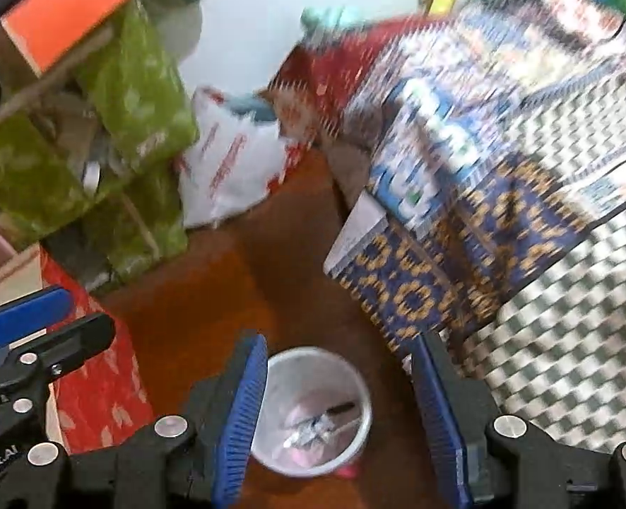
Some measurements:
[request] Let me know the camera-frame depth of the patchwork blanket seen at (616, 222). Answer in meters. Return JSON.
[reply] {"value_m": 0.324}
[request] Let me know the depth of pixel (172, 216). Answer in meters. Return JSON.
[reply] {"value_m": 0.971}
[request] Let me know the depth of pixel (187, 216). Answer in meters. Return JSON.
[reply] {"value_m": 1.029}
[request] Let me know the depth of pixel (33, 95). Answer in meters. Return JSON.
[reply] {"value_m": 0.522}
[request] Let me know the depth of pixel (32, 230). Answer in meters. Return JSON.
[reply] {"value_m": 0.695}
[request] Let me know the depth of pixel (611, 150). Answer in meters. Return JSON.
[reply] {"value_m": 0.374}
